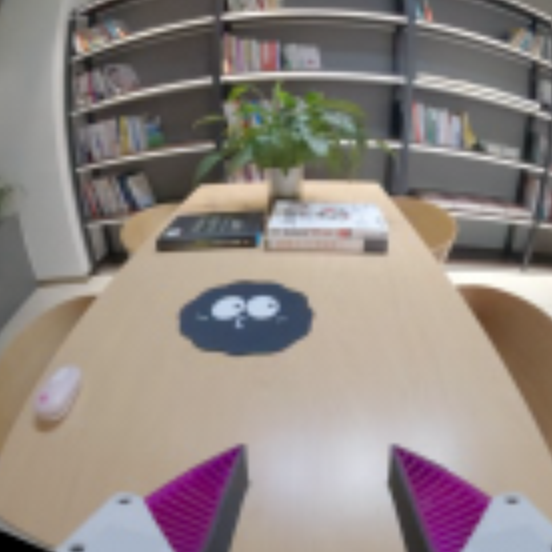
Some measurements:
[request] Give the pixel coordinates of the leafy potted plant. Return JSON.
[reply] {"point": [290, 134]}
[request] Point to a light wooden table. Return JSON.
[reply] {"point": [246, 410]}
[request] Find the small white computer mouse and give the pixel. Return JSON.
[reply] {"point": [54, 390]}
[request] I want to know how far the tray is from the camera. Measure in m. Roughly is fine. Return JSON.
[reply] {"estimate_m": null}
